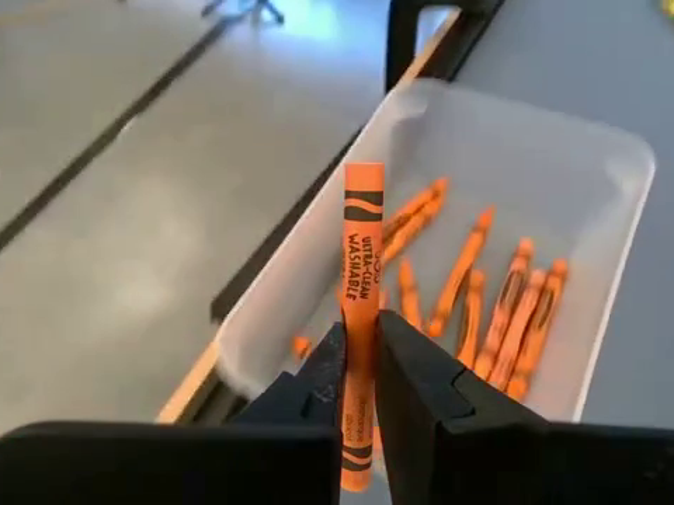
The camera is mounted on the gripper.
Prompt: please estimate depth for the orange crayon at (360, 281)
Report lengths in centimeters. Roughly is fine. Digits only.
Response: 10

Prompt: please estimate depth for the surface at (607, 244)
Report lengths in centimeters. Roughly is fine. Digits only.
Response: 22

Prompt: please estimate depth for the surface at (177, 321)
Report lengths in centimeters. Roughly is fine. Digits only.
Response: 115

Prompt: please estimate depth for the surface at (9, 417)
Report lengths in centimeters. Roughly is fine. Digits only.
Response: 103

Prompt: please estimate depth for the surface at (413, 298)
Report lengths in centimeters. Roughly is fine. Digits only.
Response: 24

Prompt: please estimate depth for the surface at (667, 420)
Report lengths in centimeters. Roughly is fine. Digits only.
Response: 21

